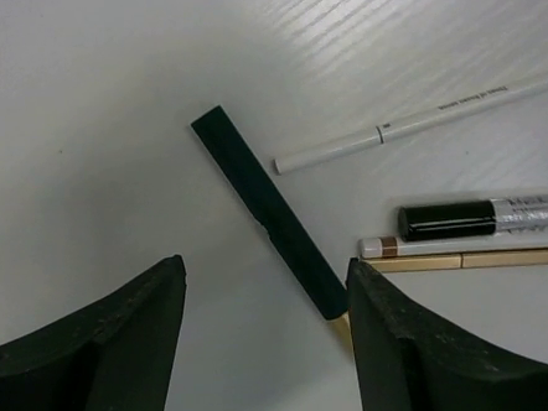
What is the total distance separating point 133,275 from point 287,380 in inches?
3.13

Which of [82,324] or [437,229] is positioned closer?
[82,324]

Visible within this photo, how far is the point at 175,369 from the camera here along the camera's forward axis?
0.207 meters

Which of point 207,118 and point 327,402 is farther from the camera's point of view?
point 327,402

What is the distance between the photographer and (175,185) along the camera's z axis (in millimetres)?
186

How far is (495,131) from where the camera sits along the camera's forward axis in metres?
0.182

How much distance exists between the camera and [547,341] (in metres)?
0.207

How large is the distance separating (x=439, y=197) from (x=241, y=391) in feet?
0.386

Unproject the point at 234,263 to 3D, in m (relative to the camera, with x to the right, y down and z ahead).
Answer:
(-0.016, 0.023, 0.195)

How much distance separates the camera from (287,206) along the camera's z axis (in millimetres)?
184

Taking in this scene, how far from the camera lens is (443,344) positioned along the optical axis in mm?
79

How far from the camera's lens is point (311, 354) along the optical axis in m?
0.206

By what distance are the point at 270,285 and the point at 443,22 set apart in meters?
0.119

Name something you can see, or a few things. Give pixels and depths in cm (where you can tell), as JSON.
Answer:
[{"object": "clear tube", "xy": [518, 213]}, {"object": "white pencil", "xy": [469, 102], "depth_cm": 17.8}, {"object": "tan pencil", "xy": [506, 259], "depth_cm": 19.3}, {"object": "black stick", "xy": [270, 212], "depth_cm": 18.3}]

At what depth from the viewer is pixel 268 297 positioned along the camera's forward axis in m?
0.199

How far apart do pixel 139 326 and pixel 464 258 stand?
0.136 meters

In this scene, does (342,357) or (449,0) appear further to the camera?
(342,357)

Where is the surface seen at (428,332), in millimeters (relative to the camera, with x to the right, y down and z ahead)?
(28, 23, 86)
